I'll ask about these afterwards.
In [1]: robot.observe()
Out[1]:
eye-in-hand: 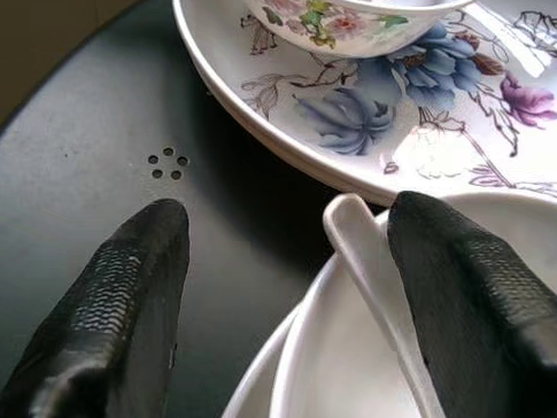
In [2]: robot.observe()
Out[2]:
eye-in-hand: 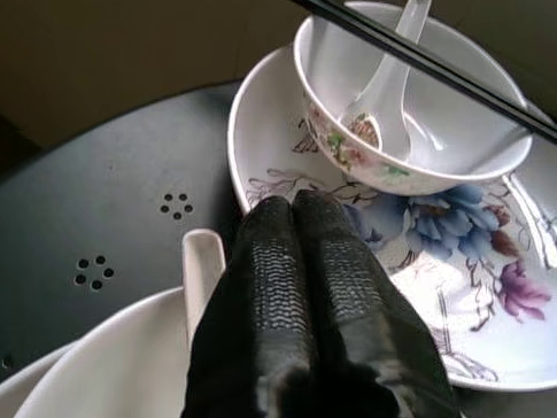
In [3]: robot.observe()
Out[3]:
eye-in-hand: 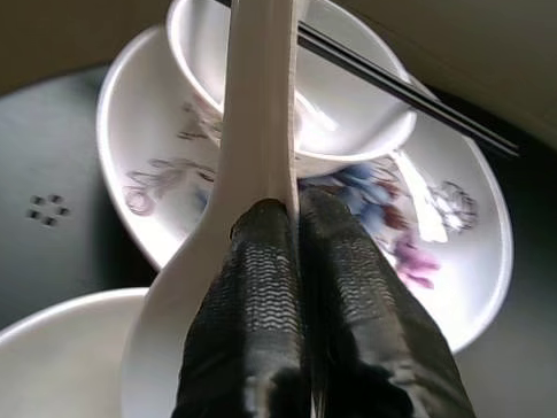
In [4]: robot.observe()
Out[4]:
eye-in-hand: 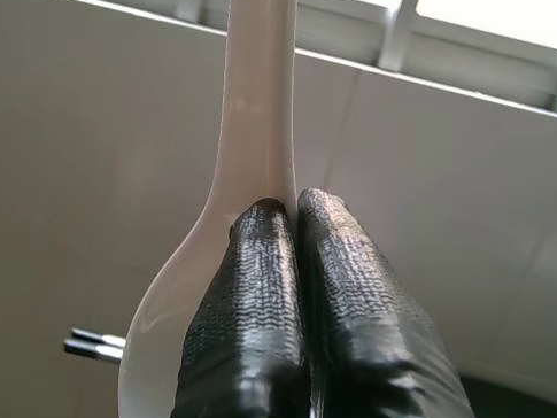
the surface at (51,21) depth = 14.5in
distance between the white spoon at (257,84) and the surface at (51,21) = 13.8in
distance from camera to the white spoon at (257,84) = 4.0in
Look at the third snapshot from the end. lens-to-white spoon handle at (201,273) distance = 5.2in
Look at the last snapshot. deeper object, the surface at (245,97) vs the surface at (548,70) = The surface at (548,70)
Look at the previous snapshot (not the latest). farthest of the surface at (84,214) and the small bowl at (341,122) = The small bowl at (341,122)
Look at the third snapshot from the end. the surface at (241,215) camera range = 9.2in
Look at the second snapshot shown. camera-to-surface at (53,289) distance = 7.5in
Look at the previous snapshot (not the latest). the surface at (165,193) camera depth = 8.6in
